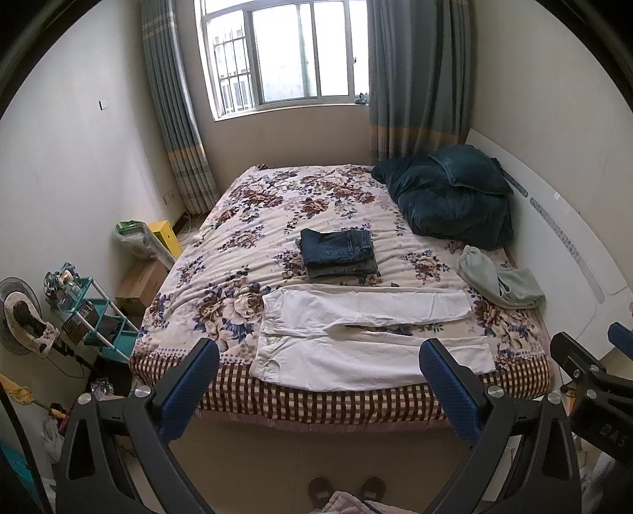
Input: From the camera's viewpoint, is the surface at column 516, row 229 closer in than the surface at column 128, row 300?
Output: yes
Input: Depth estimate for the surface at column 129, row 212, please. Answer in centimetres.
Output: 154 centimeters from the camera.
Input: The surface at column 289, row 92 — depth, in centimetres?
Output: Roughly 172 centimeters.
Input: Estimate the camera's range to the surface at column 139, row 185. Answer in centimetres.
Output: Maybe 163 centimeters.
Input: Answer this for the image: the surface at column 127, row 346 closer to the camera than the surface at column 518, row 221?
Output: no
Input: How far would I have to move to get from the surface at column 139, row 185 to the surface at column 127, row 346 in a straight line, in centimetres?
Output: My estimate is 138 centimeters.
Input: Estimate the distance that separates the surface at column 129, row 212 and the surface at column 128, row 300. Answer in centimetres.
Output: roughly 76 centimeters
